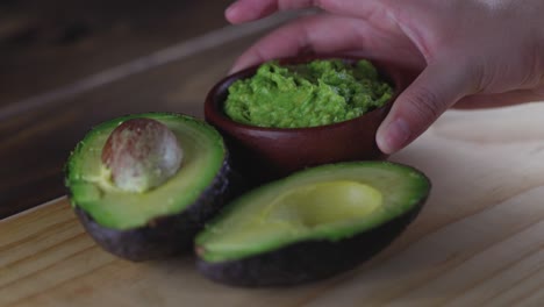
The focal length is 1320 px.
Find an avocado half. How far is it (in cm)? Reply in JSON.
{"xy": [312, 225], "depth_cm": 59.2}
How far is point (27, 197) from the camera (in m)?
0.716
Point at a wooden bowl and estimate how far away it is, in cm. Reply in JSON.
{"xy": [295, 141], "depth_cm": 62.8}
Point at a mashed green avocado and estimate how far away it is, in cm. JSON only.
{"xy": [307, 94], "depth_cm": 64.5}
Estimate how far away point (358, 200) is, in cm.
59.2
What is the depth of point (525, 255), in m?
0.600
